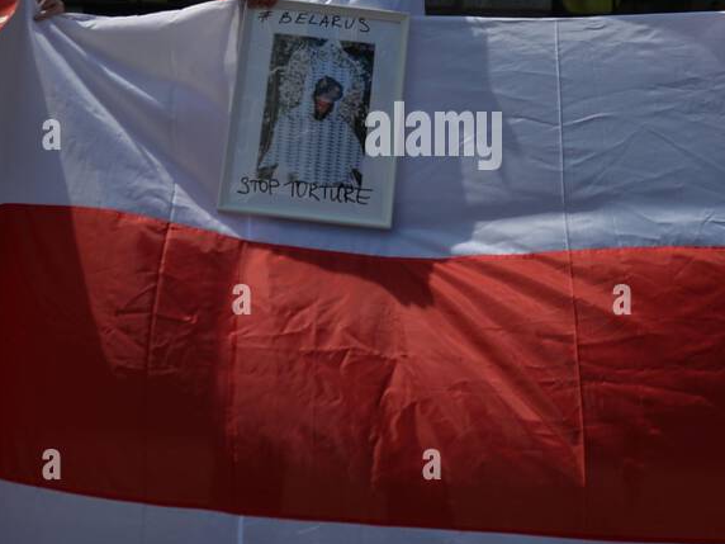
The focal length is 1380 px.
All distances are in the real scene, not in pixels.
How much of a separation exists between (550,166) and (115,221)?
119 cm

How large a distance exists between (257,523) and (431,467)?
444mm

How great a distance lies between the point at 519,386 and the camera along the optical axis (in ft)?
11.5

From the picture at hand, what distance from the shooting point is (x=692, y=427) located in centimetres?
342

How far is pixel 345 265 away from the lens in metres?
3.67

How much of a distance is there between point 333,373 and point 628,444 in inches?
29.8

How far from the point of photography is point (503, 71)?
12.8ft

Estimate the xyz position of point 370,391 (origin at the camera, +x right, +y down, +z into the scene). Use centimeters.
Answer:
(2, 30, 350)

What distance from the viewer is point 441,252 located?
370cm

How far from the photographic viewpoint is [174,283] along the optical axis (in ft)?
11.9

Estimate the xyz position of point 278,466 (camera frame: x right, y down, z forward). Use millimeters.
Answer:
(-206, 477, 3449)

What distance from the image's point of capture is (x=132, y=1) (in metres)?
11.0

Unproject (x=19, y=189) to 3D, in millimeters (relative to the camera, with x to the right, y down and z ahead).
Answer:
(-936, -227, 3816)

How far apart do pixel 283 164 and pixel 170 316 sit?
1.68 ft

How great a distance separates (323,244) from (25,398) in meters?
0.86

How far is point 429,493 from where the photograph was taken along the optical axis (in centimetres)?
341

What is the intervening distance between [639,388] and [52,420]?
1.49 meters

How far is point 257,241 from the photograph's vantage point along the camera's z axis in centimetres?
369
